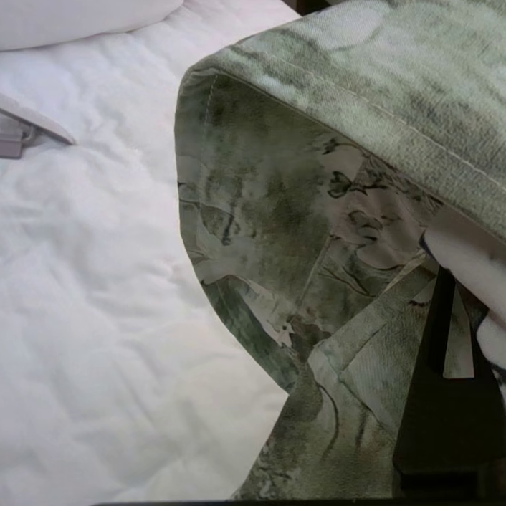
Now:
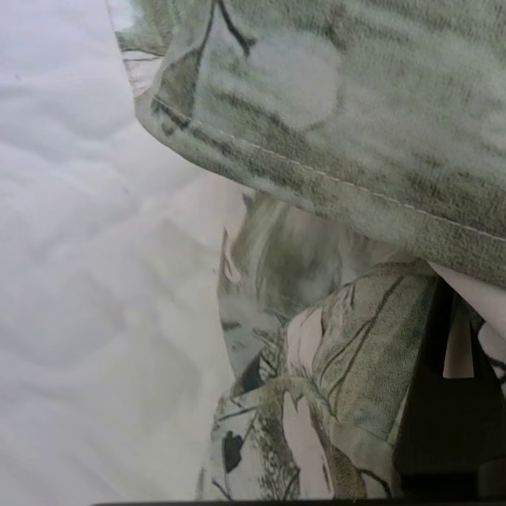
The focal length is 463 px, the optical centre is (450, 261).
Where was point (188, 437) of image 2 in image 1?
out of view
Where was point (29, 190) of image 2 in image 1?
[238, 351]
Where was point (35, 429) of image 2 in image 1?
out of view
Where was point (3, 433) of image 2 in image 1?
out of view
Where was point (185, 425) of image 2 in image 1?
out of view
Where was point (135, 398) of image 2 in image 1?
out of view
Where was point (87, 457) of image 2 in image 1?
out of view
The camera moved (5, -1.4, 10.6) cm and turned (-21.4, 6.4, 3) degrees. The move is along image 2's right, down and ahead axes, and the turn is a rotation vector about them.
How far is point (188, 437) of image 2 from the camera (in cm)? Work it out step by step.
Match in image 1: out of view, so can't triangulate
Depth by eye ~ 31.4 cm
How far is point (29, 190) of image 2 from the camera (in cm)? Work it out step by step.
Match in image 1: (238, 351)
Lens distortion: too large to triangulate
Depth by eye ~ 34.7 cm
